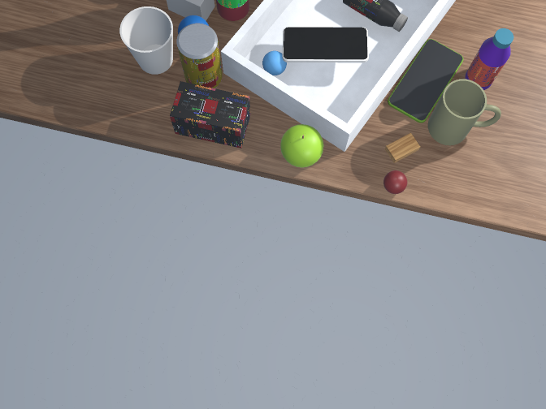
3D dist the bottle @ (491, 58) to the cup @ (147, 36): 23.3 in
3D dist the mug @ (462, 105) to the can @ (200, 55): 17.9 in
3D dist point (478, 68) to point (366, 83): 7.6 in
3D dist point (6, 400) to point (210, 140): 41.2 in
